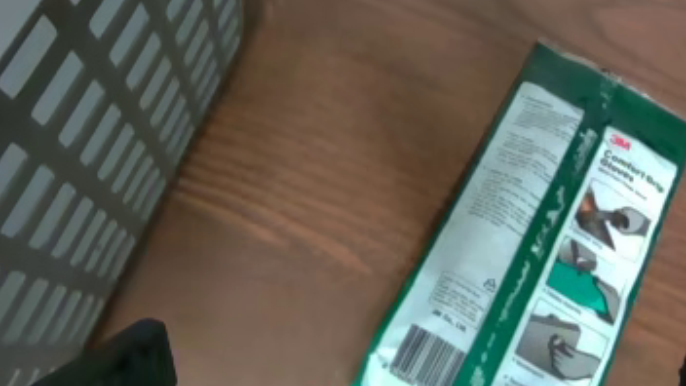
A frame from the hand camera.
Q: checking depth order, pixel <28, 297> or pixel <322, 254> nearer the camera?
A: Pixel <28, 297>
Q: Camera distance of pixel <441, 349>?
A: 0.375 meters
Q: 0.7 meters — is pixel <287, 291> closer than that to the camera?
A: Yes
Q: Guess how far pixel <595, 143> is from the lens.
A: 0.431 meters
